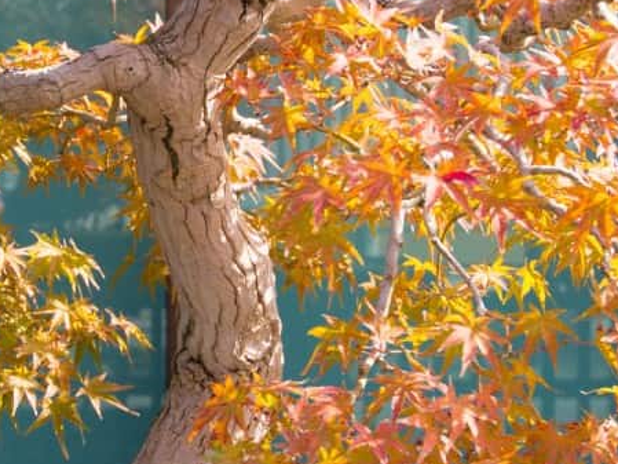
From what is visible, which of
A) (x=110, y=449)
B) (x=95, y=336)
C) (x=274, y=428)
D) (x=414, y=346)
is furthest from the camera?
(x=110, y=449)

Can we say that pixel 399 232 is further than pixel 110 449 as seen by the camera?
No

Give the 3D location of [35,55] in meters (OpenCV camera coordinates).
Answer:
(-0.34, -0.22, 2.20)

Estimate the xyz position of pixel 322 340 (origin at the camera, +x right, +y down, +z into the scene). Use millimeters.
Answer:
(12, 99, 1627)

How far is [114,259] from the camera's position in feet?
10.6

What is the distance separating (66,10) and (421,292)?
4.27 feet

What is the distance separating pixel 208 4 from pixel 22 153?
0.44 meters

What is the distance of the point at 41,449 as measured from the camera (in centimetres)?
323

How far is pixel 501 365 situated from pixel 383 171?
0.20 meters

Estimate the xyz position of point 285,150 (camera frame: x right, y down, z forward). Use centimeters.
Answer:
(-4, -13, 283)

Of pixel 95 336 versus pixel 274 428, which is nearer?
pixel 274 428

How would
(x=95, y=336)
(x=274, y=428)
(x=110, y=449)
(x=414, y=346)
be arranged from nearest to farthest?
(x=274, y=428) → (x=414, y=346) → (x=95, y=336) → (x=110, y=449)

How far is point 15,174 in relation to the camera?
3.25 meters

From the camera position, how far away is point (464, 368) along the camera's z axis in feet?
4.79

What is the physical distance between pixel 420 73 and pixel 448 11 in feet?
0.72

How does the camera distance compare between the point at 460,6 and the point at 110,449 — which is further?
the point at 110,449

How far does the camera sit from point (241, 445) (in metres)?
1.48

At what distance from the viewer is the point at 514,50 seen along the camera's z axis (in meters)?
1.68

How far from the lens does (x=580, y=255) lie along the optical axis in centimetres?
138

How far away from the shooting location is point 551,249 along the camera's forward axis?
5.67 feet

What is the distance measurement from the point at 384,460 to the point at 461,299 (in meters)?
0.79

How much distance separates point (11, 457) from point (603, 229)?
81.6 inches

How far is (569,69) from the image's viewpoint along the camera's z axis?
57.3 inches
